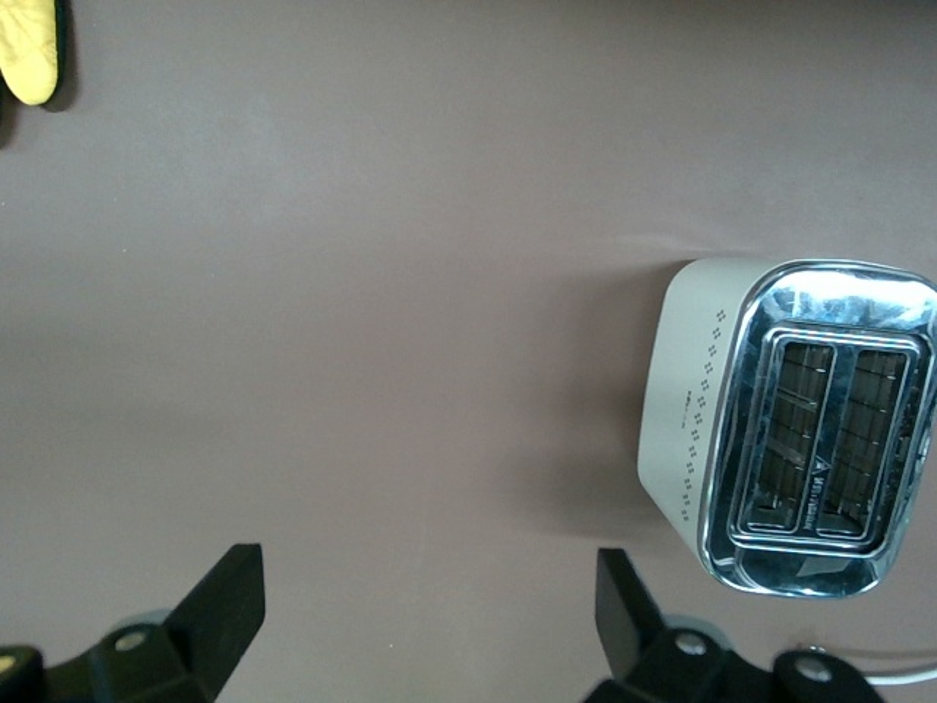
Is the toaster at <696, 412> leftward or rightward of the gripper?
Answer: right
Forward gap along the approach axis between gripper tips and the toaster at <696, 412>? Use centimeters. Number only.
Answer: 26.9
